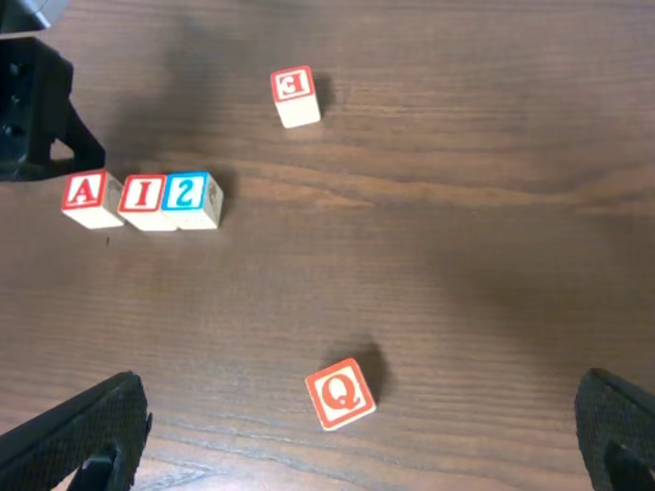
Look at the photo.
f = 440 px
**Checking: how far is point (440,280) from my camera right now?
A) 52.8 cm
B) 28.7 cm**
B

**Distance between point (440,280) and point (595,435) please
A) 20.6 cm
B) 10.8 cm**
A

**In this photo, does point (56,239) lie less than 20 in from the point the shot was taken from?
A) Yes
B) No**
A

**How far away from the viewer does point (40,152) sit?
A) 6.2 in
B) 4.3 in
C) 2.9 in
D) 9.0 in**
D

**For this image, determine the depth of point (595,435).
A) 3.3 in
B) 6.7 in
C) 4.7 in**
A

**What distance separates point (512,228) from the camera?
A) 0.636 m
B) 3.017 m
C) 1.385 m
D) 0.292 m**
D

